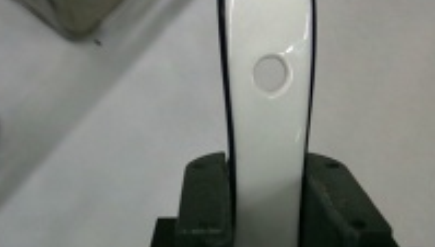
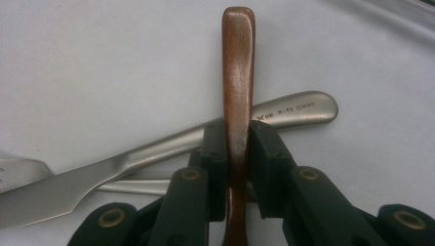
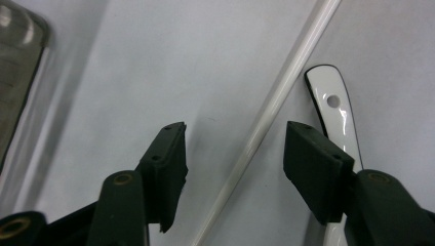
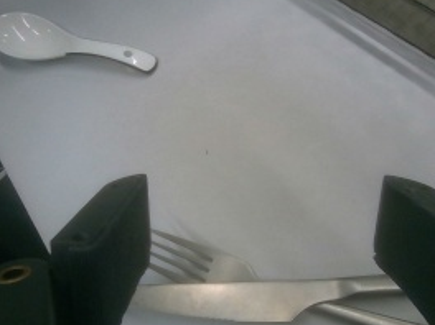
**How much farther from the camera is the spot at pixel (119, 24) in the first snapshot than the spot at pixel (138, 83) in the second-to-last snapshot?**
10 cm

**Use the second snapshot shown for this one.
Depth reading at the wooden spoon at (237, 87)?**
approx. 9 cm

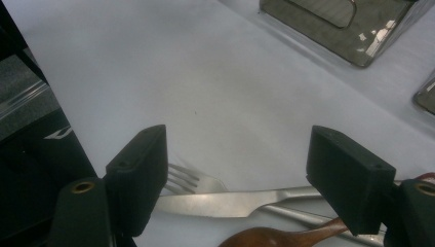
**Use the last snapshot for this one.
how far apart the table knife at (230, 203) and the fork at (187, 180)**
approx. 4 cm

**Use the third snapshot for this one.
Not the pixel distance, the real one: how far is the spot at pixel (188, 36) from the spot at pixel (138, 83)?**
approx. 4 cm

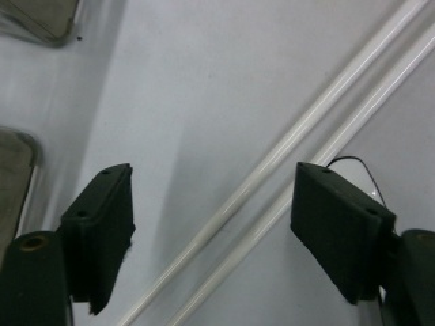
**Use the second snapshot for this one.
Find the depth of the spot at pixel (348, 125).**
approx. 11 cm

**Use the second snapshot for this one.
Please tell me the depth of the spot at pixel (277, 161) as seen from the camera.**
approx. 7 cm

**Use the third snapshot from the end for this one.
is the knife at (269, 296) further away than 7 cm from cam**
yep

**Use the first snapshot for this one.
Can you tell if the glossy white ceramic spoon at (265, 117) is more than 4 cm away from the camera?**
yep

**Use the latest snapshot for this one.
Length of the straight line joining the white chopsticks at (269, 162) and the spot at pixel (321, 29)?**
approx. 6 cm

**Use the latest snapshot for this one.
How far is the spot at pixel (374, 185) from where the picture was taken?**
approx. 13 cm

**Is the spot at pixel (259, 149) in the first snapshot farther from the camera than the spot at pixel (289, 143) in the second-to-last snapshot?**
nope

